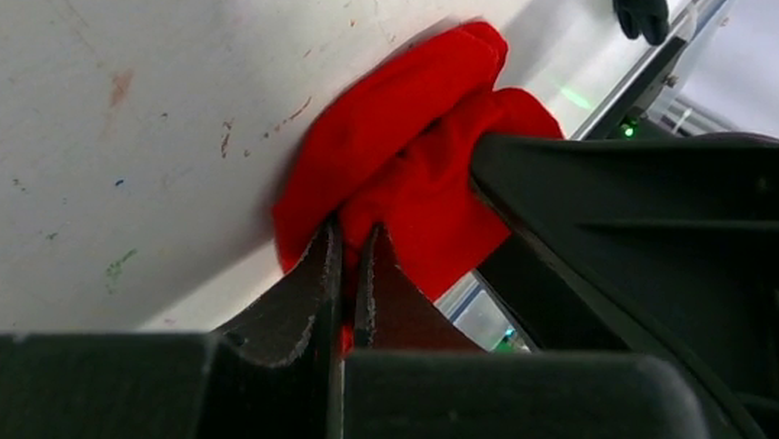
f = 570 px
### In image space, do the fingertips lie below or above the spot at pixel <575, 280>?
Above.

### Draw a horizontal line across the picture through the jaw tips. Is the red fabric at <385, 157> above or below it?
Above.

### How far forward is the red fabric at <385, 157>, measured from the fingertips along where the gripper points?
Roughly 0.3 inches.

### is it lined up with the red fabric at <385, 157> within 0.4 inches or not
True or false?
false

